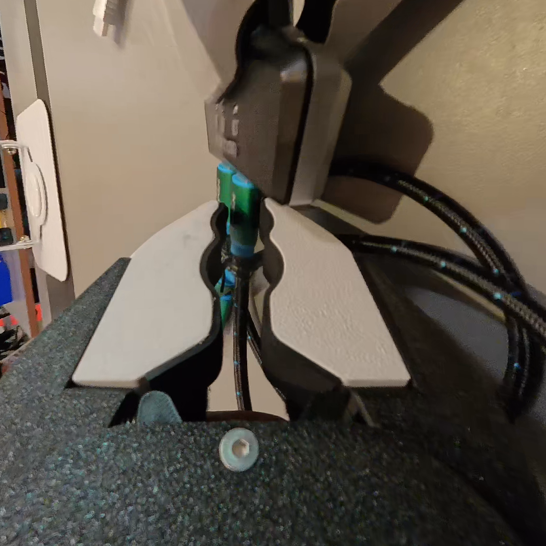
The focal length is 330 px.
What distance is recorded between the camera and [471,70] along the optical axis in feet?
0.32

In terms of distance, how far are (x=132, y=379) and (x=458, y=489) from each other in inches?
2.17

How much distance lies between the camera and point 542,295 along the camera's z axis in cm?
10.4

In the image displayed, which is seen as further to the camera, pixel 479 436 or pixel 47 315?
pixel 47 315

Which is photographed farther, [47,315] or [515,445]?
[47,315]

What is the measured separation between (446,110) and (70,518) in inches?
5.15

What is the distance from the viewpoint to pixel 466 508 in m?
0.05

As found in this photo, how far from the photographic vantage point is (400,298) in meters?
0.09

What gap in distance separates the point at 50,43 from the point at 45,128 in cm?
9.2

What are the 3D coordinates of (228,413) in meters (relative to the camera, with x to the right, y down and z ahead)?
(-0.016, 0.046, 0.118)

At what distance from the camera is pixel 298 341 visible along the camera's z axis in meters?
0.07

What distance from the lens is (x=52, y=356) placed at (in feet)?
0.22

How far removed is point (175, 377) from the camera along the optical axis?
0.230 feet

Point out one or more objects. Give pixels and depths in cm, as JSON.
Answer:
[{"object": "beige table", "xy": [525, 50], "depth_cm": 8.8}, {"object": "green plug", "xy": [243, 205], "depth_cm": 12.1}, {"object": "dark grey hub", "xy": [274, 129], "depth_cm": 8.2}]

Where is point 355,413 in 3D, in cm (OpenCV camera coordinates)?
(1.5, 2.5, 6.8)

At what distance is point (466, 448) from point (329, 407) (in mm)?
22

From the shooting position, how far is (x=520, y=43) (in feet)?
0.29
